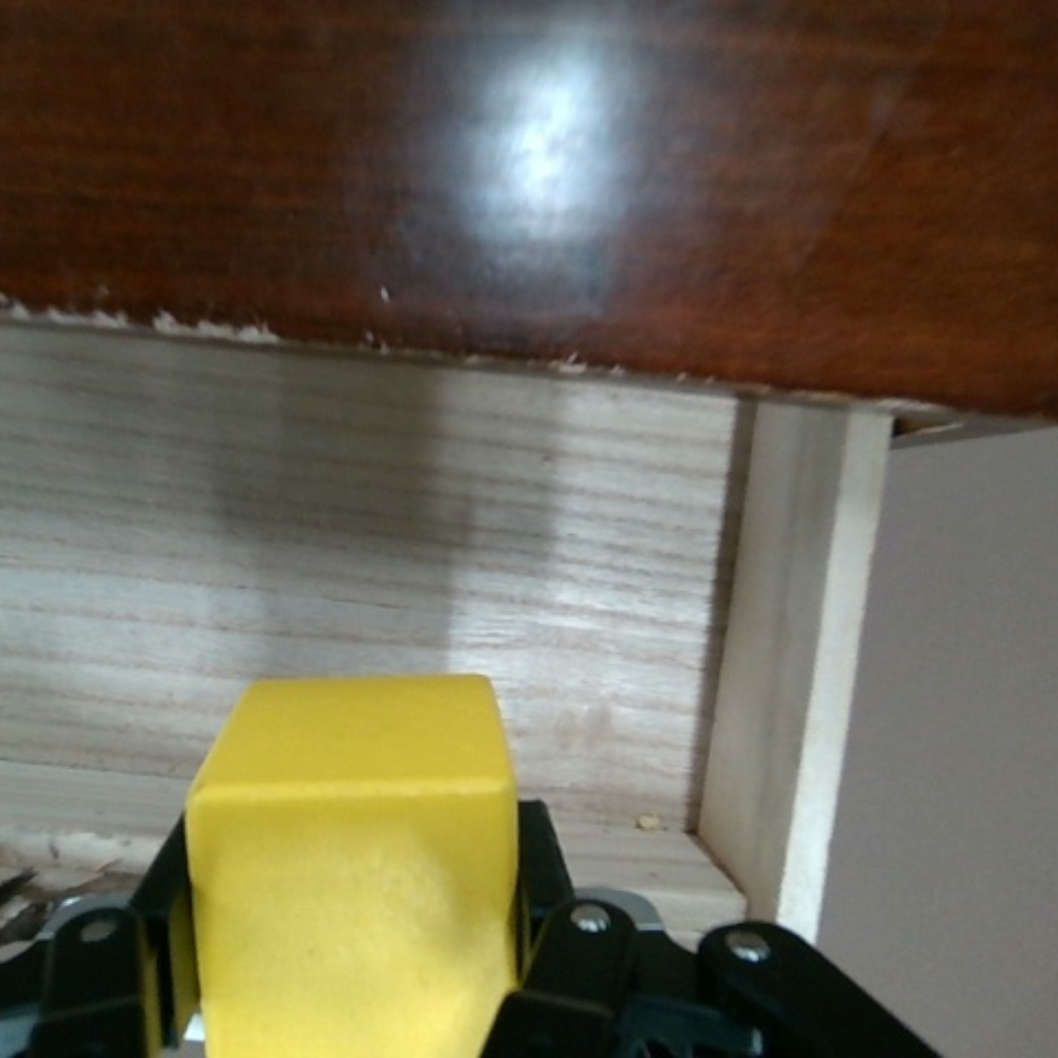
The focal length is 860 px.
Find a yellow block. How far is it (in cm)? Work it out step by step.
Location: (351, 805)
Edge pixels: (190, 867), (514, 867)
Size in the image = 514 - 190 = 324 px
True size: about 4.8 cm
Depth = focal length * true size / size in the image = 860 * 4.8 / 324 = 12.7 cm
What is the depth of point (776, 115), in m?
0.15
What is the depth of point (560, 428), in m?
0.24
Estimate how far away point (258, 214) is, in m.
0.15
